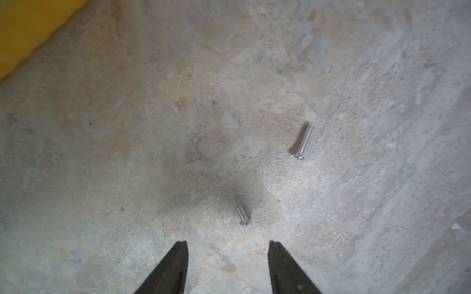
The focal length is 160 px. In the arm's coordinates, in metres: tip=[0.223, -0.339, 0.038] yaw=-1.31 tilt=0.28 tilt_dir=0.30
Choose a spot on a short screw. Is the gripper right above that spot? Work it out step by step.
Short screw: at (243, 215)
Where the gripper would land: (230, 222)
Gap right in the picture ~ 0.010 m
Gap up in the picture ~ 0.005 m
Picture right, in the arm's axes = (cos(yaw), sin(yaw)) = (cos(-1.31), sin(-1.31)) = (0.258, -0.966)
Picture up, in the arm's axes = (-sin(yaw), cos(yaw)) = (0.966, 0.258)
Move = gap right * picture right + gap up * picture up = 0.010 * (0.258, -0.966) + 0.005 * (0.966, 0.258) = (0.007, -0.008) m
Target = tip + move = (0.223, -0.339) + (0.007, -0.008) = (0.230, -0.347) m
Distance to move = sqrt(0.007**2 + (-0.008)**2) = 0.011 m
Lined up (within 0.02 m)? 0.011 < 0.02, so yes
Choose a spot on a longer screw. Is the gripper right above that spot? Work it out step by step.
Longer screw: at (301, 140)
Where the gripper would land: (230, 222)
Gap right in the picture ~ 0.046 m
Gap up in the picture ~ 0.056 m
Picture right, in the arm's axes = (cos(yaw), sin(yaw)) = (cos(-1.31), sin(-1.31)) = (0.258, -0.966)
Picture up, in the arm's axes = (-sin(yaw), cos(yaw)) = (0.966, 0.258)
Move = gap right * picture right + gap up * picture up = 0.046 * (0.258, -0.966) + 0.056 * (0.966, 0.258) = (0.066, -0.030) m
Target = tip + move = (0.223, -0.339) + (0.066, -0.030) = (0.289, -0.369) m
Distance to move = sqrt(0.066**2 + (-0.030)**2) = 0.072 m
Lined up (within 0.02 m)? 0.072 >= 0.02, so no
